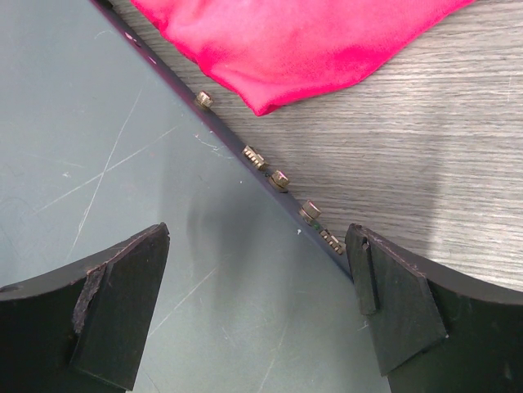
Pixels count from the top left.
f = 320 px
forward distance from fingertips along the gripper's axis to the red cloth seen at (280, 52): 9.1cm
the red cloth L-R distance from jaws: right: 1.2cm
